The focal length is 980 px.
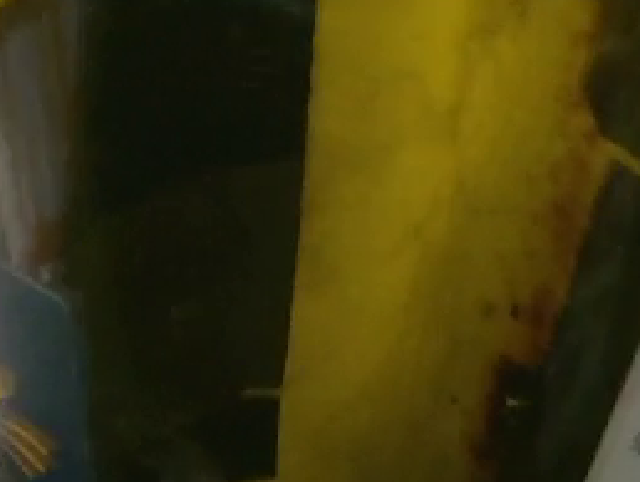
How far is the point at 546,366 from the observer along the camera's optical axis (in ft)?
0.19

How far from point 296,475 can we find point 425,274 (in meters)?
0.02

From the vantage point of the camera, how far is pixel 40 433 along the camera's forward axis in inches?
2.67

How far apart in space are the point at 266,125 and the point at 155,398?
2.1 cm

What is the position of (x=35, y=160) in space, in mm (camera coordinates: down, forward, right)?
(-4, 56, -16)

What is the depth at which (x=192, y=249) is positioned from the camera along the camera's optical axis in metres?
0.06

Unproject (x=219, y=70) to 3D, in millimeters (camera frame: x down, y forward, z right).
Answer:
(-9, 51, -5)

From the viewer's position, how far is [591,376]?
59mm

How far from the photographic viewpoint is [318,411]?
6.2 cm

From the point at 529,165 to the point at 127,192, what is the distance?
22 millimetres

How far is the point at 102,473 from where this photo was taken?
0.07m

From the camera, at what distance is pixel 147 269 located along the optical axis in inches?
2.26

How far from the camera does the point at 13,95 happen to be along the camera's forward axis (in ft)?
0.18

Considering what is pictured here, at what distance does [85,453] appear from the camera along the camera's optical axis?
0.07m

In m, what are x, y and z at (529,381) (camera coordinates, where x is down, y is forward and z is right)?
(0.009, 0.060, 0.013)

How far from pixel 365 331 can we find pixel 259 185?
11mm
